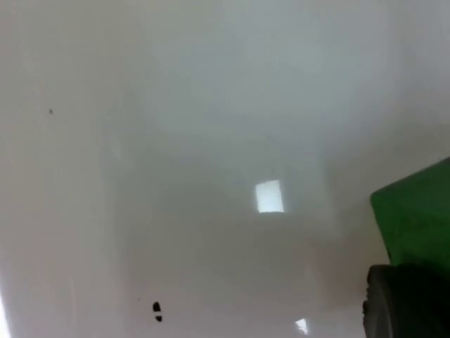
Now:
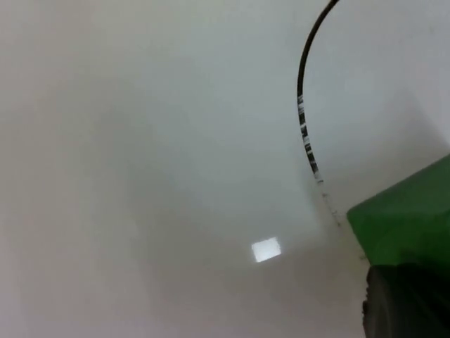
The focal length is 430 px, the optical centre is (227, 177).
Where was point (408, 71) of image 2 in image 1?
out of view
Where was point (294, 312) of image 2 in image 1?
out of view
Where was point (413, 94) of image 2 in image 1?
out of view
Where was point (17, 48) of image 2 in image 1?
out of view
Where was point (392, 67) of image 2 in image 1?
out of view
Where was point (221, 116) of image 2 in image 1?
out of view
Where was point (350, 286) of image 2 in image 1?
out of view
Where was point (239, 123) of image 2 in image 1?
out of view
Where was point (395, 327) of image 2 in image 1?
on the gripper
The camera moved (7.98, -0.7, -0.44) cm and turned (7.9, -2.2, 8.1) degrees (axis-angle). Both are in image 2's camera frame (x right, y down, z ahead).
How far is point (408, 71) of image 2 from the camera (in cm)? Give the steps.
Match in image 1: out of view, so can't triangulate
Depth by eye ≈ 16.5 cm
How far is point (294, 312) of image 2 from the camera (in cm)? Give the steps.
Match in image 1: out of view, so can't triangulate
Depth by eye ≈ 14.6 cm
